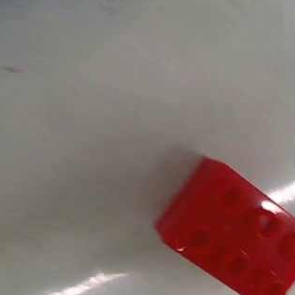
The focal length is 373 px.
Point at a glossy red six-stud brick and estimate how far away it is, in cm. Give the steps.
Position in the image: (239, 235)
Edge pixels: (209, 273), (267, 197)
Apparent span = √((267 − 209)² + (273 − 197)²) = 96 px
Real span ≈ 3.1 cm
Depth = focal length × real span ÷ apparent span = 373 × 3.1 ÷ 96 = 12.0 cm
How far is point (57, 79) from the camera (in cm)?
12.1
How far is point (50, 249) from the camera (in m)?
0.132
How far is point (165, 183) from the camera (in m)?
0.133
